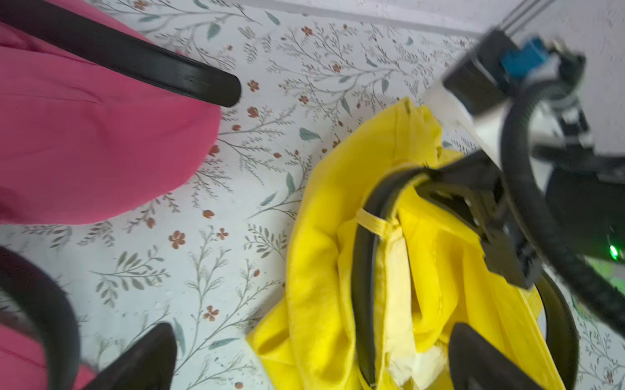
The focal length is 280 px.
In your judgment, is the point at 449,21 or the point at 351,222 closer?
the point at 351,222

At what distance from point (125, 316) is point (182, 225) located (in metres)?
0.089

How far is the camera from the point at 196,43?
14.43 inches

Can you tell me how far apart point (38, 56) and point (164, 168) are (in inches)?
5.25

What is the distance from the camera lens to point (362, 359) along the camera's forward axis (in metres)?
0.218

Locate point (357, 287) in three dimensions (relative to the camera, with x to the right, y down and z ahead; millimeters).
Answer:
(34, 65, 217)

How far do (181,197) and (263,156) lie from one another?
0.103m

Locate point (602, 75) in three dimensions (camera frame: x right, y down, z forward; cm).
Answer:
(56.6, -21.9, 53.3)

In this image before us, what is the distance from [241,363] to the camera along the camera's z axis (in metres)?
0.287

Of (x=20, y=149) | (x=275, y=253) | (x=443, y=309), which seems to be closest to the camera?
(x=20, y=149)

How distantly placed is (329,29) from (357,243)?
375 mm

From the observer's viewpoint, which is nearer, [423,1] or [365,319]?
[365,319]

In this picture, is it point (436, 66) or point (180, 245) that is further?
point (436, 66)

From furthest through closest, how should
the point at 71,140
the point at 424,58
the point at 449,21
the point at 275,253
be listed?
the point at 449,21 > the point at 424,58 > the point at 275,253 > the point at 71,140

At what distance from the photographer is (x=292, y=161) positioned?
0.366 m

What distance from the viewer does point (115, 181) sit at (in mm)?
245

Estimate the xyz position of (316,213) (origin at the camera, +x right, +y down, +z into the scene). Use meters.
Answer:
(0.003, 0.015, 0.263)

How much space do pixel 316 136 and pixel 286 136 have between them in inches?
1.72

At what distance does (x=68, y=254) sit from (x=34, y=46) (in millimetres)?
183

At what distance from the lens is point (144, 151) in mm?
259

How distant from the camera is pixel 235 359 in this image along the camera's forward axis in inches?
11.30

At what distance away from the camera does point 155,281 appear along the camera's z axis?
282 mm

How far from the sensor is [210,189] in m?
0.322
